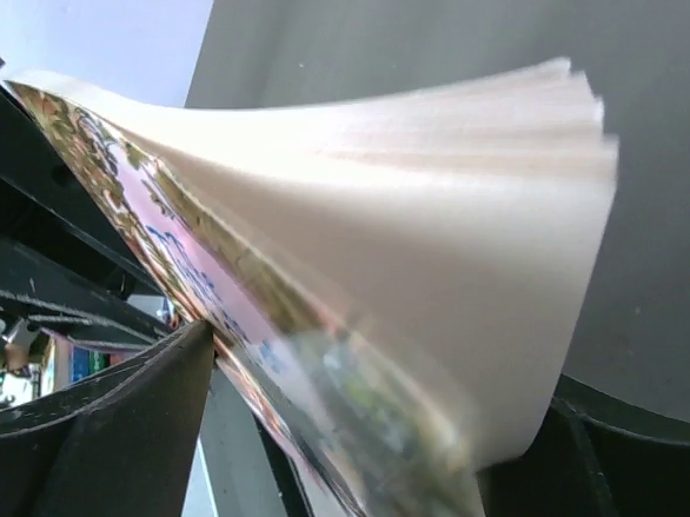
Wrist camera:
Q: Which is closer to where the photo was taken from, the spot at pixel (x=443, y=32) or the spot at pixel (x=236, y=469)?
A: The spot at pixel (x=443, y=32)
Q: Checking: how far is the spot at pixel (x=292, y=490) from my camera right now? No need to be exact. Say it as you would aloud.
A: Three hundred fifty-two millimetres
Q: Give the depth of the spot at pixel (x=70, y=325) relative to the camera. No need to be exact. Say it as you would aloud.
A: One hundred ninety-two millimetres
